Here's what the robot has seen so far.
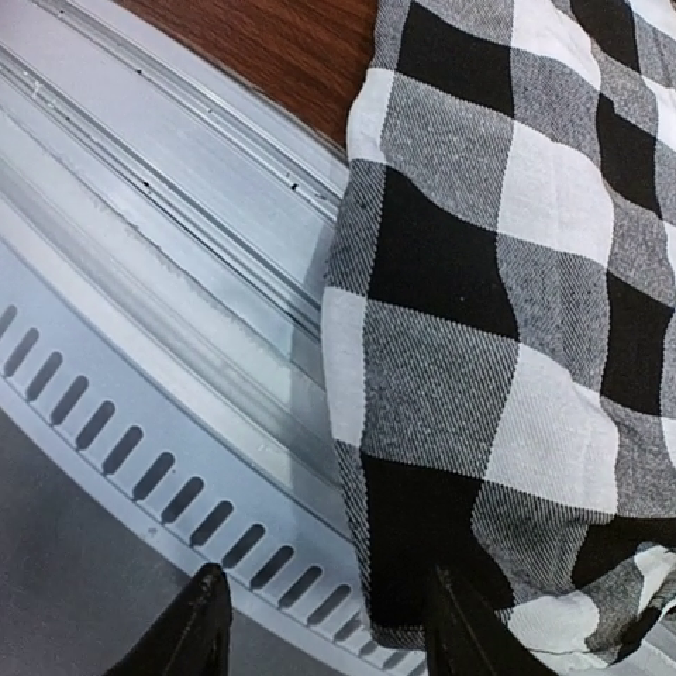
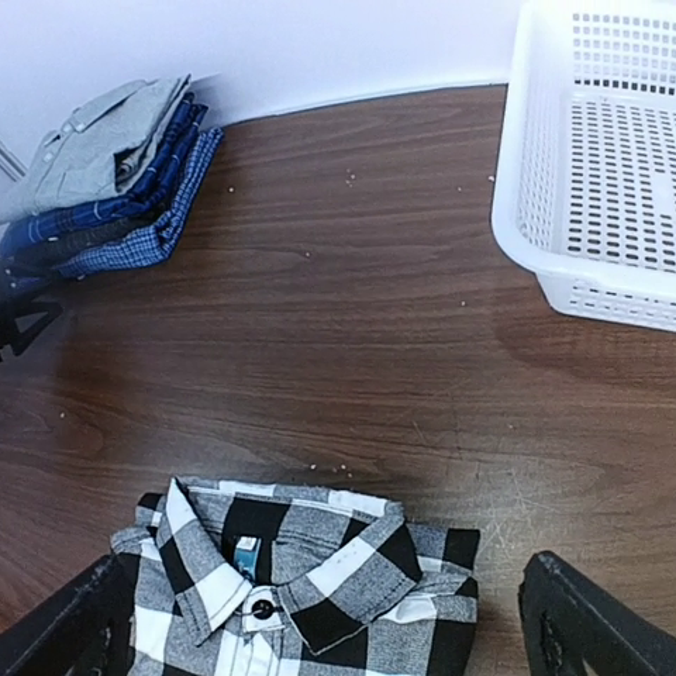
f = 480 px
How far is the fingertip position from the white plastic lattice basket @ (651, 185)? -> Something like 41.5 centimeters.
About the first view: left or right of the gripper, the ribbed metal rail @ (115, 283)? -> Left, that's it.
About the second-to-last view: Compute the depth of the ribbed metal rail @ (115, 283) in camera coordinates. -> That's 13.2 centimeters.
